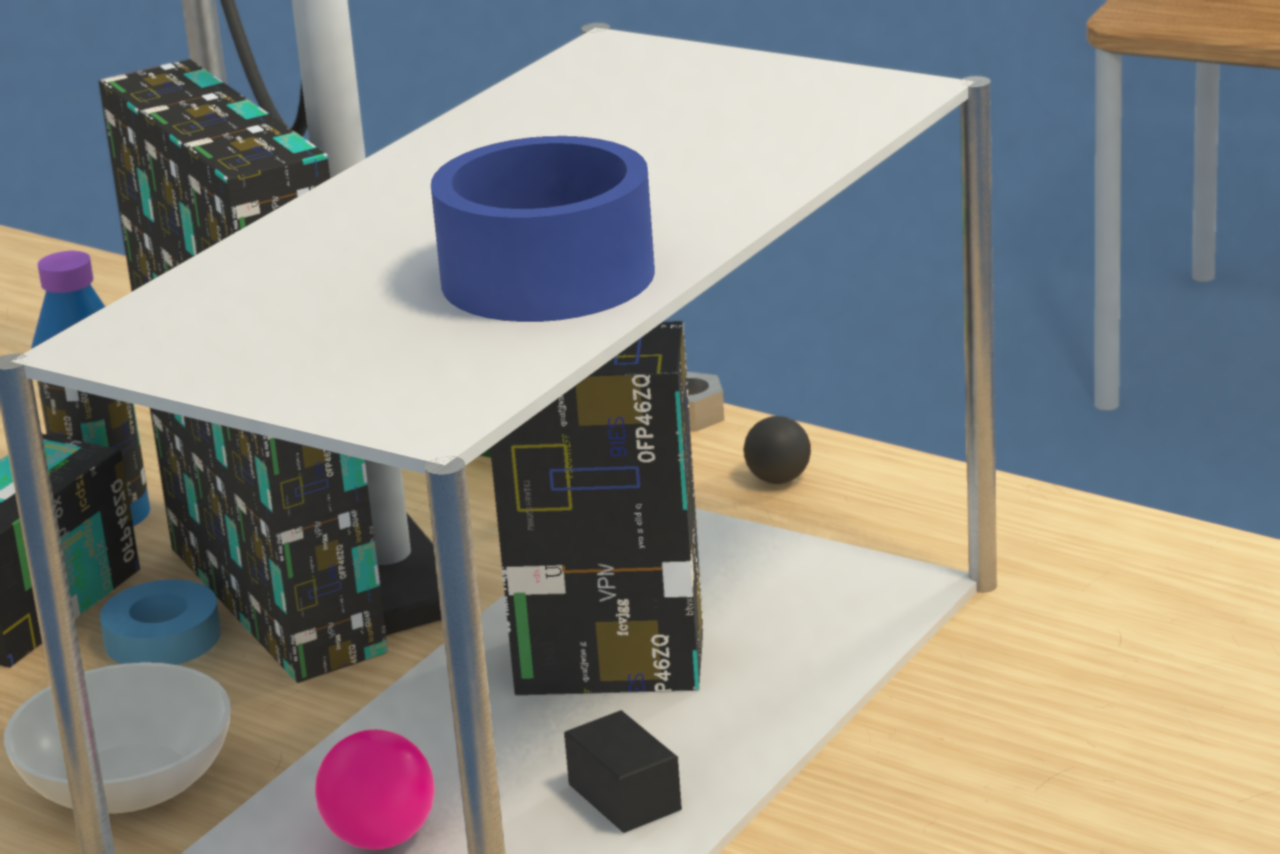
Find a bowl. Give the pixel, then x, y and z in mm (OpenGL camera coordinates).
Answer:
[134,734], at (-260, -158, -1509)

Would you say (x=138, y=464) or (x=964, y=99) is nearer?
(x=964, y=99)

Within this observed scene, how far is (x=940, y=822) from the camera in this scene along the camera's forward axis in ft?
4.604

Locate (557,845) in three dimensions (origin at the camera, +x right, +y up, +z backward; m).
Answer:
(-0.039, -0.199, -1.396)

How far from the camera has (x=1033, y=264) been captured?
3.743 m

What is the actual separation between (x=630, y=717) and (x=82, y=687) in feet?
0.898

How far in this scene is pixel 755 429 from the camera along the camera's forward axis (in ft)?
5.611

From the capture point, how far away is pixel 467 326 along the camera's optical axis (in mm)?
1247

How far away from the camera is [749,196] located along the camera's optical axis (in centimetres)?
135.6

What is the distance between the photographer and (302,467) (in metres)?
1.509

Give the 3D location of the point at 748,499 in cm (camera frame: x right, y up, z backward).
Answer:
(6.3, -4.2, -170.9)

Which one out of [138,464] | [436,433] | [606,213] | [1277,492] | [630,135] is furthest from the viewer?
[1277,492]

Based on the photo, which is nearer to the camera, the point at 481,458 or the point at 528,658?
the point at 528,658

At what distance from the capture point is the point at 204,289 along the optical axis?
4.268 ft

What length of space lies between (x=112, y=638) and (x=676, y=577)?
0.321 metres

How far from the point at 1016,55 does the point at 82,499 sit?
118.74 inches

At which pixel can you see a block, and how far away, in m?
[623,771], 1.391 m

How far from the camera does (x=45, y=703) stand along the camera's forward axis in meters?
1.496

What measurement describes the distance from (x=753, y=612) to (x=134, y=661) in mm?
334
